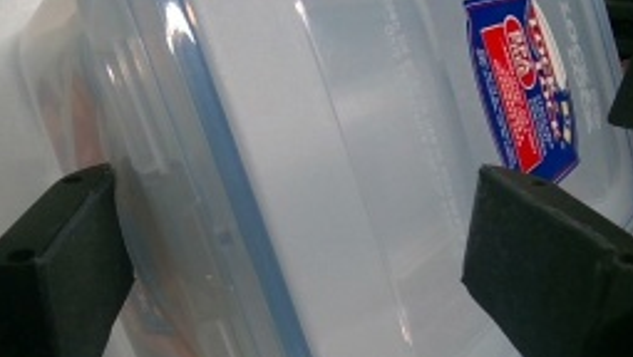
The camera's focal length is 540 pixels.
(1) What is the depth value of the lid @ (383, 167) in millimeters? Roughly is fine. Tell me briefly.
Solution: Approximately 89 millimeters.
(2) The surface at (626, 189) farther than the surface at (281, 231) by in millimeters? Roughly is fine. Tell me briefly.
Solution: 119 millimeters farther.
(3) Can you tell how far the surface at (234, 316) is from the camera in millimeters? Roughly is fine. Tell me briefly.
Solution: The camera is 70 millimeters from the surface at (234, 316).
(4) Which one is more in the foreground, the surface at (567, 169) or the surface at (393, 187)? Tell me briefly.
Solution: The surface at (393, 187), I think.
